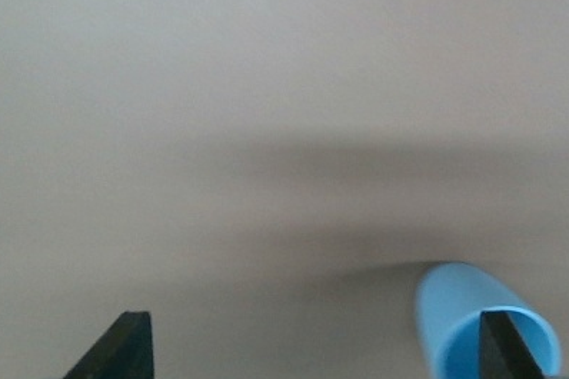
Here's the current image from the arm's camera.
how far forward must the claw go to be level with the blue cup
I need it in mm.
197 millimeters.
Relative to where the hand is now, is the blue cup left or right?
Right.
